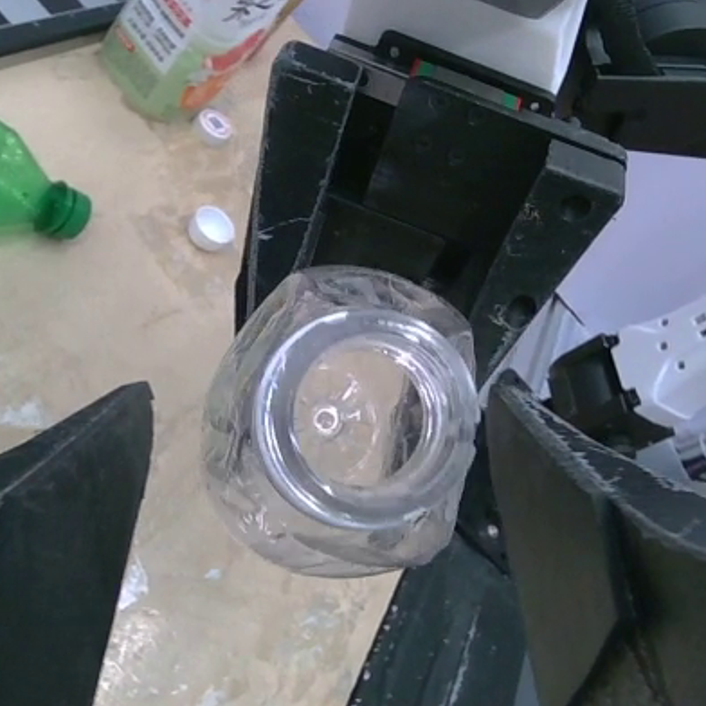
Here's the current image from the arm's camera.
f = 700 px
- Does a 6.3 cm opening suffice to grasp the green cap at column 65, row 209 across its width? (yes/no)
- Yes.
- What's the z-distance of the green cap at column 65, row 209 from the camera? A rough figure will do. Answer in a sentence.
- The green cap at column 65, row 209 sits about 40 cm away.
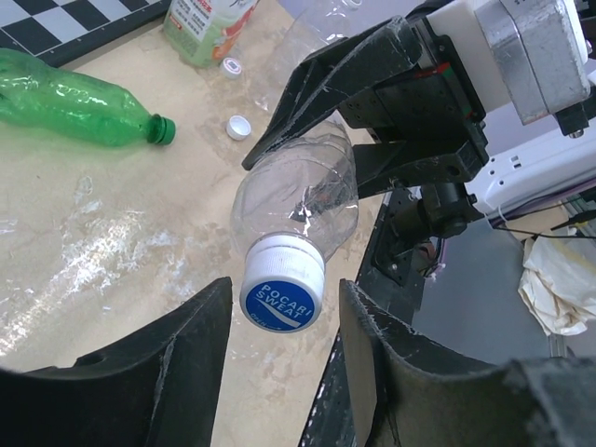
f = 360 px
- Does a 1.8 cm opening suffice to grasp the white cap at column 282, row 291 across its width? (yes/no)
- No.
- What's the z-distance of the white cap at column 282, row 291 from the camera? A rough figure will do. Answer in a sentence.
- The white cap at column 282, row 291 sits about 12 cm away.
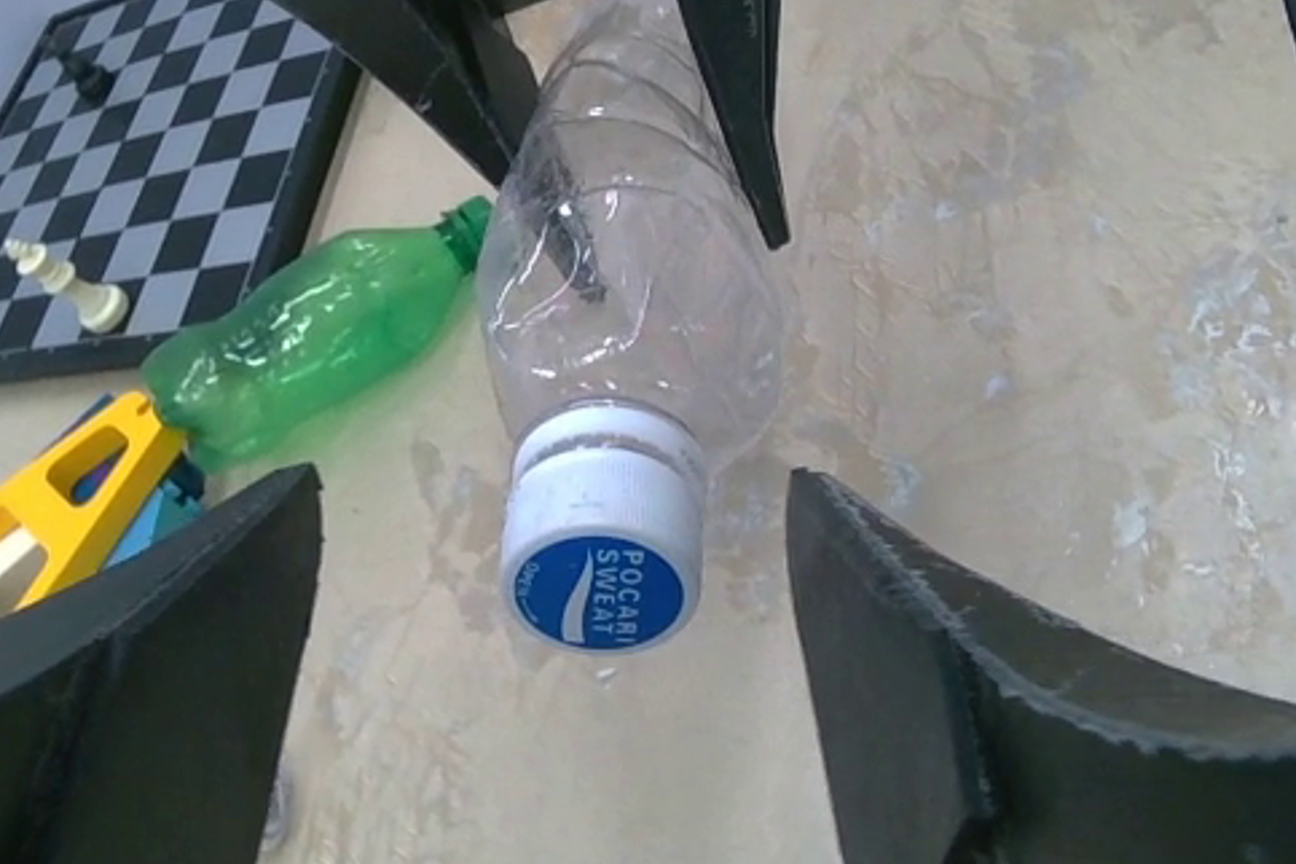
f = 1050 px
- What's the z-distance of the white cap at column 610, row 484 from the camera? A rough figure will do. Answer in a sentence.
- The white cap at column 610, row 484 sits about 15 cm away.
